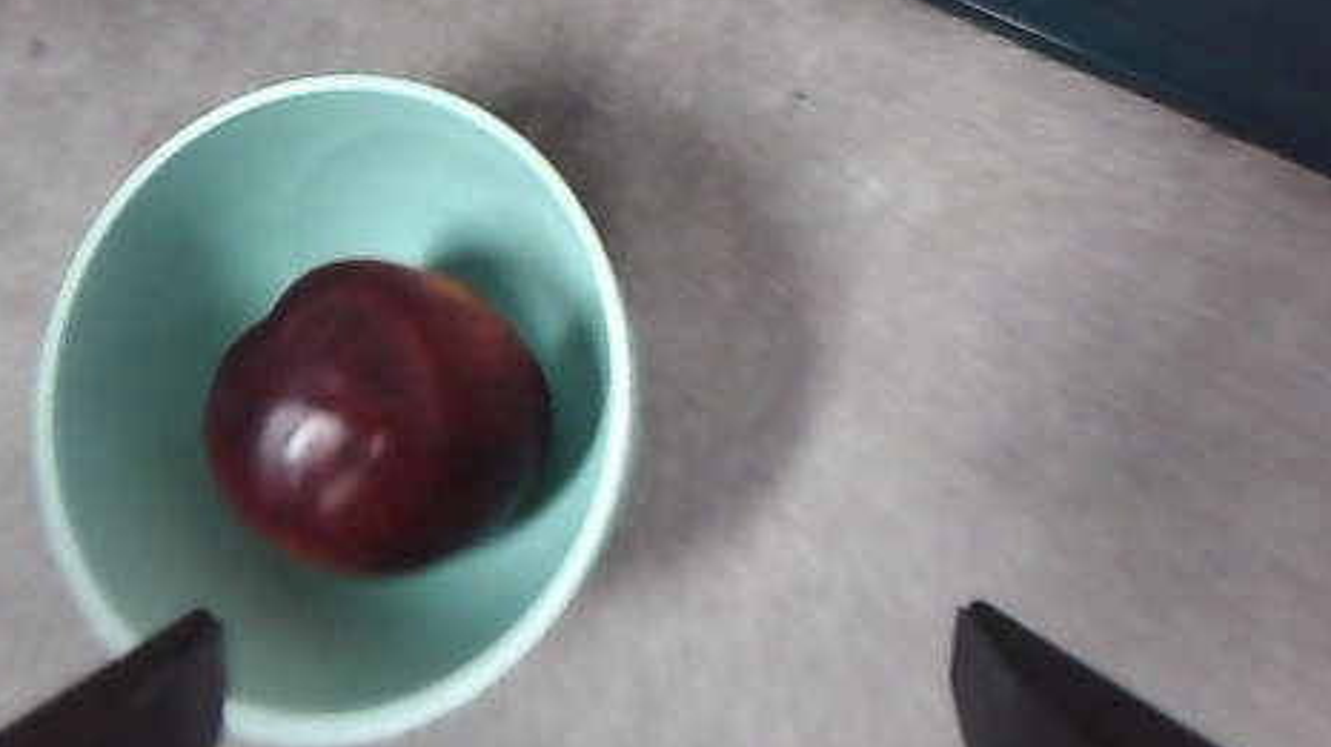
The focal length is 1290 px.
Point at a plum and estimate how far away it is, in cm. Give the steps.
Position in the image: (376, 430)
Endpoints: (266, 534), (491, 309)
Span in pixels = sqrt((491 - 266)^2 + (534 - 309)^2) = 318 px
Physical span ≈ 5.9 cm
Distance = focal length * physical span / span in pixels = 1290 * 5.9 / 318 = 23.9 cm
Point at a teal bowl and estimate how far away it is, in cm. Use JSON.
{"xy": [319, 170], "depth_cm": 26.8}
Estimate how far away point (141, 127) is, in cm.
32.0
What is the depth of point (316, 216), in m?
0.28
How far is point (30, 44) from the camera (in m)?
0.33
